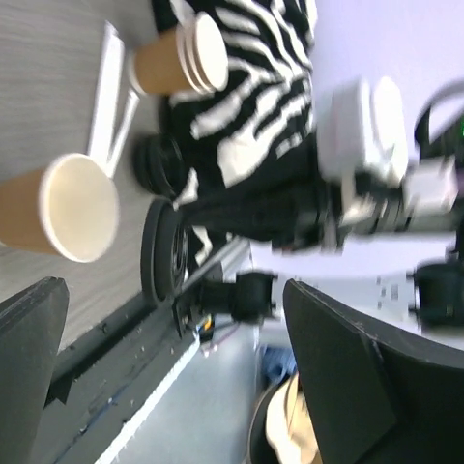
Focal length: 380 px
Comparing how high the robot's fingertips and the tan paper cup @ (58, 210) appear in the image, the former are lower.
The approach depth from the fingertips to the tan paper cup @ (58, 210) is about 4.7 in.
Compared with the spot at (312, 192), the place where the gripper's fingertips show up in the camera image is lower.
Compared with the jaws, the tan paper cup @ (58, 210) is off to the left.
